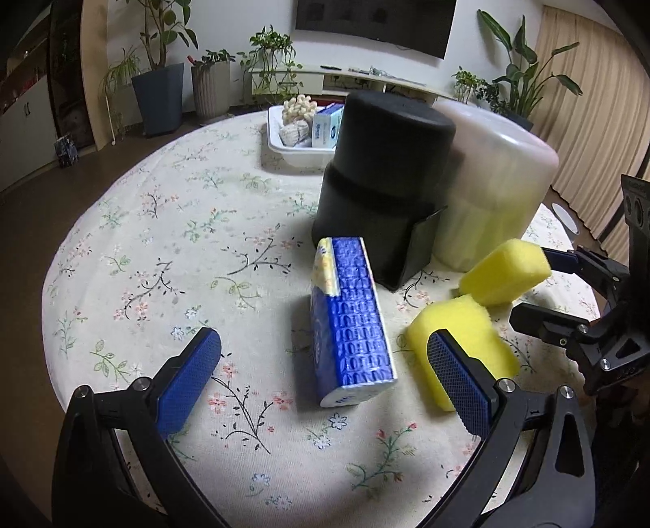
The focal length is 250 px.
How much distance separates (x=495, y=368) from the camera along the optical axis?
109 millimetres

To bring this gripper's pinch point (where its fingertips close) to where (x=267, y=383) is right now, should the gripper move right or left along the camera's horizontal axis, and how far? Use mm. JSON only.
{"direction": "left", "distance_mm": 30}

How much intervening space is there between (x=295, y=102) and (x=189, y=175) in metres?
0.184

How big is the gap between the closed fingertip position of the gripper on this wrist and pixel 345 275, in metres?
0.035

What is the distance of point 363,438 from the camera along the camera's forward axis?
0.349 feet

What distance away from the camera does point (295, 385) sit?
12.4cm

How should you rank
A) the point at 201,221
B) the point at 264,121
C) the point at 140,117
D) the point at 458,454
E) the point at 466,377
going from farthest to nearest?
1. the point at 140,117
2. the point at 264,121
3. the point at 201,221
4. the point at 458,454
5. the point at 466,377

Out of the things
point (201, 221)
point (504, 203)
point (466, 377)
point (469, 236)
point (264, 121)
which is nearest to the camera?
point (466, 377)

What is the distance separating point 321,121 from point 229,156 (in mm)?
122

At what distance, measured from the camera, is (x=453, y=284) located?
0.601ft

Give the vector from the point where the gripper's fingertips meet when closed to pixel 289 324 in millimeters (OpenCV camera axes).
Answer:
(-20, 4, 17)

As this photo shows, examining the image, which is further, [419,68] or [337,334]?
[419,68]

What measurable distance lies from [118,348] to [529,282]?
11.22 inches

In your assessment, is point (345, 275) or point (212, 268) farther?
point (212, 268)

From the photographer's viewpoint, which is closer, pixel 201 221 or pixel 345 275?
pixel 345 275

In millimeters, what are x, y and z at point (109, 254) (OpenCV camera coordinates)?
(-188, -5, 161)

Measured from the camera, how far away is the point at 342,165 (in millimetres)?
142

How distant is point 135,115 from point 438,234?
95.93 inches

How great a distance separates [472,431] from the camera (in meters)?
0.061

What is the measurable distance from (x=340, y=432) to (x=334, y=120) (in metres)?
0.309

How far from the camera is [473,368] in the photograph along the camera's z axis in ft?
0.248

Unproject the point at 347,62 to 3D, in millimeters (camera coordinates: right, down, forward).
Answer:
(199, -1629, 1589)

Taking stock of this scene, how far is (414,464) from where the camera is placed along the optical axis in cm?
9.5

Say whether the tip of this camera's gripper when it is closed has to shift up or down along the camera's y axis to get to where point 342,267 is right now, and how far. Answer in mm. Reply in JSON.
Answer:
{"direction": "up", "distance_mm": 31}

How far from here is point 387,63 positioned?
5.306ft

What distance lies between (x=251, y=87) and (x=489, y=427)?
1.980 metres

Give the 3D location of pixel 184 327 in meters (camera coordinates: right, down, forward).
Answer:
(-0.086, 0.042, 0.136)
